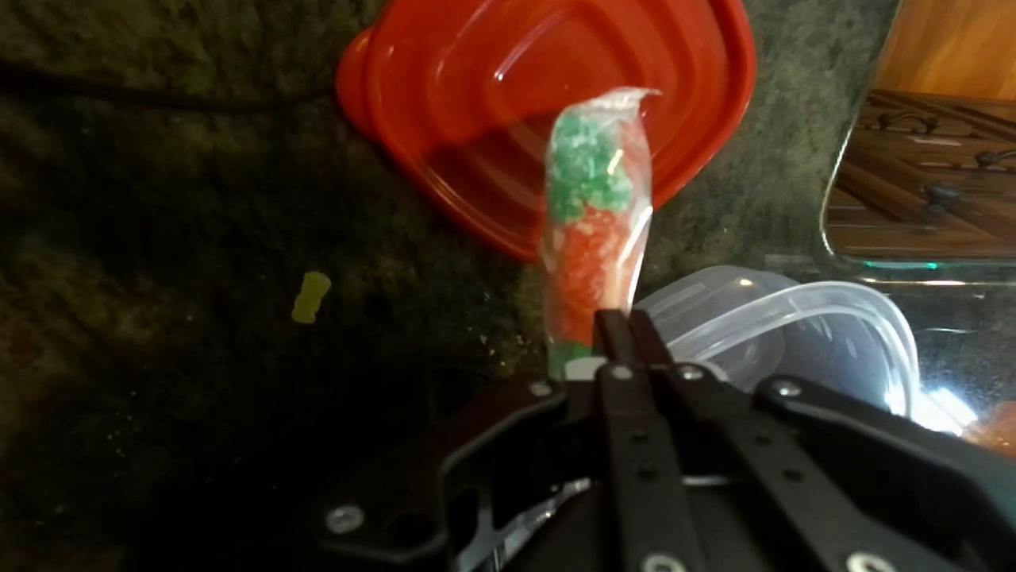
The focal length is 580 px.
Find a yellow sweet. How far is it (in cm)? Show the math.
Location: (311, 296)
Endpoints: (300, 324), (321, 272)
Size in pixels = √((321 - 300)² + (324 - 272)²) = 56 px
Real size ≈ 3.1 cm
Depth = focal length · real size / size in pixels = 580 · 3.1 / 56 = 32.1 cm
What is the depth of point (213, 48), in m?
0.24
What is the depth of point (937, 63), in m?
1.23
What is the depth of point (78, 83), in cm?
24.0
